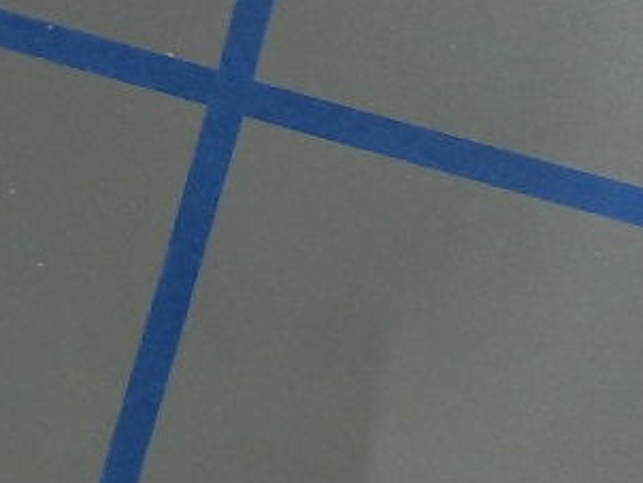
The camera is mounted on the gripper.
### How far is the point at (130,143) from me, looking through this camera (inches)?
The camera is 9.4in from the point at (130,143).

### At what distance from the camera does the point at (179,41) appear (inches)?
It's 9.4in away.

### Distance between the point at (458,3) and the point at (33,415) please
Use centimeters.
Roughly 14.4cm in a straight line.

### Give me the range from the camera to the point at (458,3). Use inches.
It's roughly 9.5in from the lens.

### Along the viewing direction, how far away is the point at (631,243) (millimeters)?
It's 241mm away.

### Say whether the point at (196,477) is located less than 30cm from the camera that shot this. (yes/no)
yes

